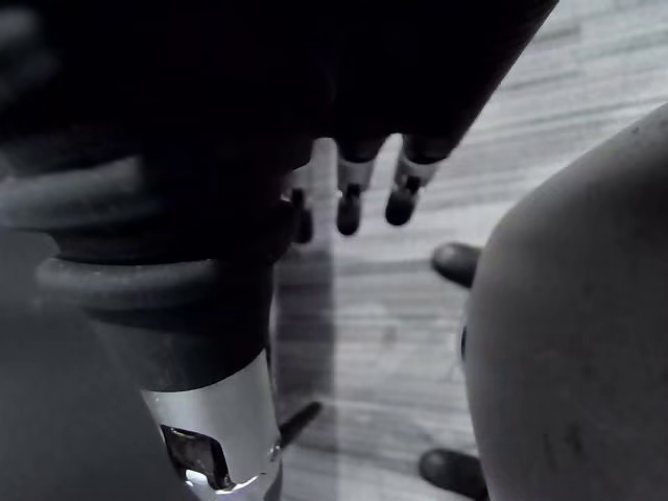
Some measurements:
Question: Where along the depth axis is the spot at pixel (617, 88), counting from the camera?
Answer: The depth is 463 millimetres.

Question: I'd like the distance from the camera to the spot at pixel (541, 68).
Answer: Close to 494 millimetres.

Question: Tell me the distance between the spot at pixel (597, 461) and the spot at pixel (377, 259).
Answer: Roughly 495 millimetres.

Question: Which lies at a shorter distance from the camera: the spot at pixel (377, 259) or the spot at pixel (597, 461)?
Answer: The spot at pixel (597, 461) is closer.

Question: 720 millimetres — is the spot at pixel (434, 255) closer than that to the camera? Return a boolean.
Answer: true

